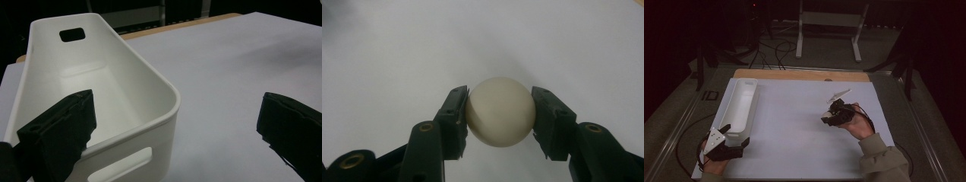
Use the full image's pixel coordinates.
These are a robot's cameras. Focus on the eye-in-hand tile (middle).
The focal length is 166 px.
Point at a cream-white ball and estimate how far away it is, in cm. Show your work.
Pixel: (500, 111)
Opposite edges: (466, 112), (535, 112)
Span in pixels = 535 - 466 = 69 px
True span ≈ 3.8 cm
Distance from the camera = focal length · true span / span in pixels = 166 · 3.8 / 69 = 9.1 cm
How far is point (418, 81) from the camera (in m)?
0.24
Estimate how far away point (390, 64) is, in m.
0.24
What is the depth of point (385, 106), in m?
0.23
